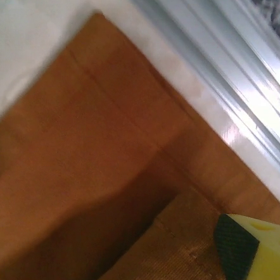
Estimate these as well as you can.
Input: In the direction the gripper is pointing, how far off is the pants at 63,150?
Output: approx. 3.1 cm
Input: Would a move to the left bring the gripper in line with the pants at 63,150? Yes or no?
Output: yes
